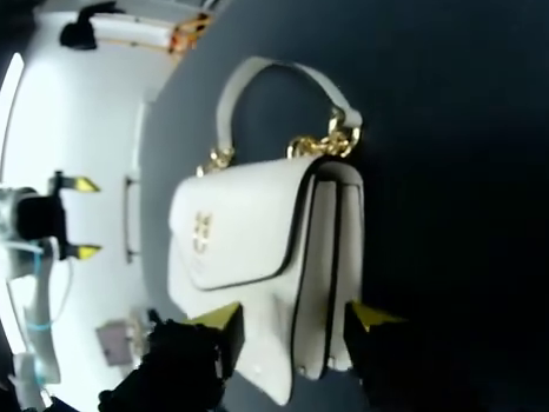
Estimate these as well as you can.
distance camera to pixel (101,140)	201.4 centimetres
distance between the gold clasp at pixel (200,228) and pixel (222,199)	3.6 centimetres
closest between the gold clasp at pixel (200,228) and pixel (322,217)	Pixel (322,217)
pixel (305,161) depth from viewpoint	11.5 centimetres
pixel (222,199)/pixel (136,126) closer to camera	Pixel (222,199)
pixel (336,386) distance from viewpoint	14.7 centimetres
